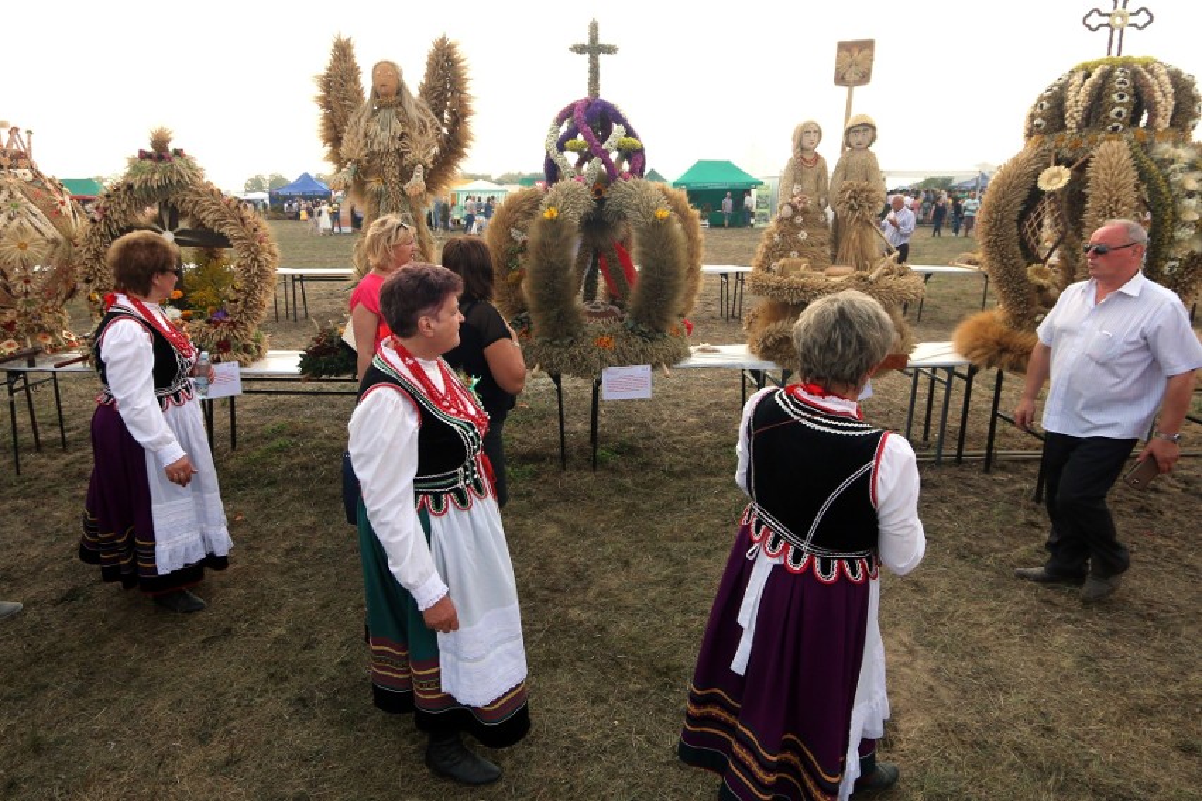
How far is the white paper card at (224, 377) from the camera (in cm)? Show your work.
Endpoints: (224, 361), (224, 397)
Physical size: about 22.8 cm
Size in the image = 397 - 361 = 36 px
Focal length: about 740 px
Distance from the camera = focal length * physical size / size in the image = 740 * 22.8 / 36 = 468.7 cm
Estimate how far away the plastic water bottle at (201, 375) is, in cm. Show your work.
Endpoints: (203, 351), (201, 399)
Physical size: about 22.5 cm
Size in the image = sqrt((203 - 201)^2 + (399 - 351)^2) = 48 px
Distance from the camera = focal length * physical size / size in the image = 740 * 22.5 / 48 = 346.9 cm
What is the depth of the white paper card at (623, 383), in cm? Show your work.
Endpoints: (601, 383), (652, 383)
Physical size: about 31.9 cm
Size in the image = 652 - 601 = 51 px
Distance from the camera = focal length * physical size / size in the image = 740 * 31.9 / 51 = 462.9 cm
